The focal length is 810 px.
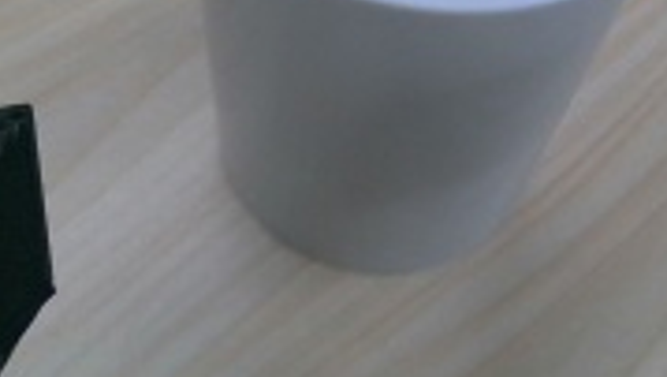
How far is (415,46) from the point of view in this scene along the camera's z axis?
12.7cm

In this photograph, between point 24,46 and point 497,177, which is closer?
point 497,177

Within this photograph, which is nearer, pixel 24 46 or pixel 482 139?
pixel 482 139

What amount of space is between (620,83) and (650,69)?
0.039 ft

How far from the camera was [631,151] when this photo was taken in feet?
0.711

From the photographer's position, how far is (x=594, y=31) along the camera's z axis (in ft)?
0.460

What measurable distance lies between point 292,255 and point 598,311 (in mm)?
74

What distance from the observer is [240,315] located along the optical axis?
0.190 meters

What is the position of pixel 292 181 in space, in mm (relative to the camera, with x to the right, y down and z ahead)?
(-8, -2, 174)

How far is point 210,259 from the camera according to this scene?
0.196m

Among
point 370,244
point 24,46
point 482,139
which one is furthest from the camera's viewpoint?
point 24,46

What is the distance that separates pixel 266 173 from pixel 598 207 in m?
0.088

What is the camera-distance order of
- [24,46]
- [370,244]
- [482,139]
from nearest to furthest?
[482,139] < [370,244] < [24,46]

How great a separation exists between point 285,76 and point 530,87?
0.145 ft

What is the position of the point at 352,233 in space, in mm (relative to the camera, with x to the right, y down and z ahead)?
(4, 9, 181)

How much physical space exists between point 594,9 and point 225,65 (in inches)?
2.83

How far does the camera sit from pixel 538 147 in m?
0.176

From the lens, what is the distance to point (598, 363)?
18.8 cm

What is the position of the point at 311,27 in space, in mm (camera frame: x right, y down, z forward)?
(-4, -26, 130)

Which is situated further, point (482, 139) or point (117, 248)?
point (117, 248)

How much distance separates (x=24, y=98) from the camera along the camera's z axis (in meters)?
0.216

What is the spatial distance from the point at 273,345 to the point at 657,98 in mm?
128

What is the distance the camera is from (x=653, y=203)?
209 millimetres
